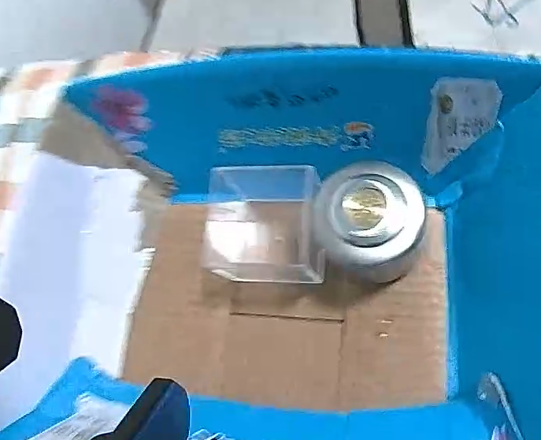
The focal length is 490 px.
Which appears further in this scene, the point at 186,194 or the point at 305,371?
the point at 186,194

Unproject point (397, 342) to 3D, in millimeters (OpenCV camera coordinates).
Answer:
(75, 74, 280)

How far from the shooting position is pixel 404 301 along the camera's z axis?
28.8cm

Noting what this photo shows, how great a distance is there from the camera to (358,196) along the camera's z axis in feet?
0.879

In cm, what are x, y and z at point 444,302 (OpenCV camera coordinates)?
(10.6, 5.0, 28.1)

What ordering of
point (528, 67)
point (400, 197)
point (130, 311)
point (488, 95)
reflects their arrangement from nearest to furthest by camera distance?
1. point (528, 67)
2. point (488, 95)
3. point (400, 197)
4. point (130, 311)

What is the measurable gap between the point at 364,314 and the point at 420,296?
1.45 inches

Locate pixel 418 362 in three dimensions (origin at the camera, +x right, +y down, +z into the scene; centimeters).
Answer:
(8.6, 8.5, 27.0)

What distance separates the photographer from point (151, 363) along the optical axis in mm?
320

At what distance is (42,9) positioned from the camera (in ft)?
2.832

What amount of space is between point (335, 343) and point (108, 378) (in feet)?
0.532

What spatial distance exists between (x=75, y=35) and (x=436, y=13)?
2.504ft

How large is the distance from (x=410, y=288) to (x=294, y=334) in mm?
79

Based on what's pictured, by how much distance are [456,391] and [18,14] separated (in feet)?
3.160

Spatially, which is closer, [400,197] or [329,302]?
[400,197]

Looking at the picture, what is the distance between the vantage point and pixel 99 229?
35.7cm

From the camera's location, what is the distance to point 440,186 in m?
0.300

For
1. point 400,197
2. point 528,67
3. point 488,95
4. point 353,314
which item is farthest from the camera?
point 353,314

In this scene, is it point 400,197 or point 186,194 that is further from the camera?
point 186,194

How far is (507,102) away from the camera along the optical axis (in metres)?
0.231

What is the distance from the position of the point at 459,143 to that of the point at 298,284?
13.2 centimetres

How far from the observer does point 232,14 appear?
87.5 cm

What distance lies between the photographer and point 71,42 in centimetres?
97.5
